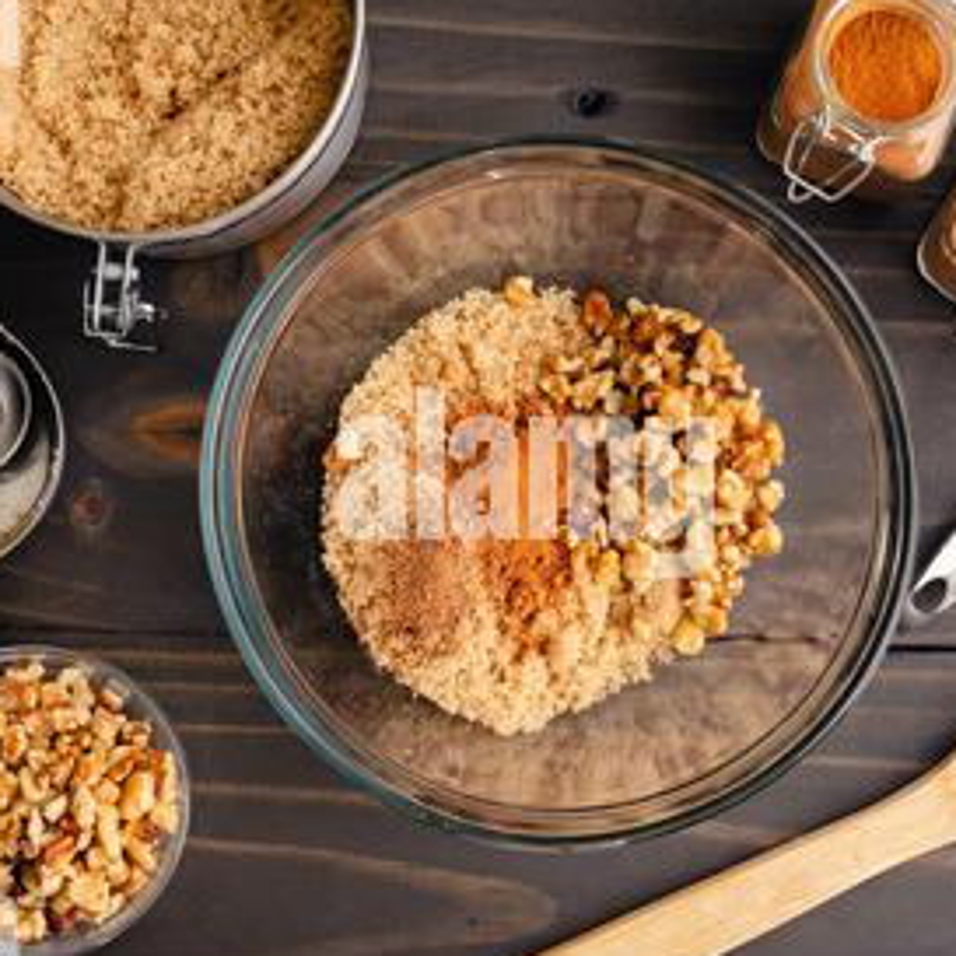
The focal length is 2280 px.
camera-to-glass mixing bowl near (618, 253) distance (m) = 0.705
the surface at (905, 57) depth (from camera) (m) = 0.677
measured depth of the glass bowl of walnuts near (33, 803) (m) = 0.667
the surface at (257, 761) z distance from camera (m) = 0.702
the surface at (558, 162) depth from viewpoint (m) = 0.684
estimated 3D distance, the glass mixing bowl near (618, 253) to the surface at (499, 726) (m) = 0.151
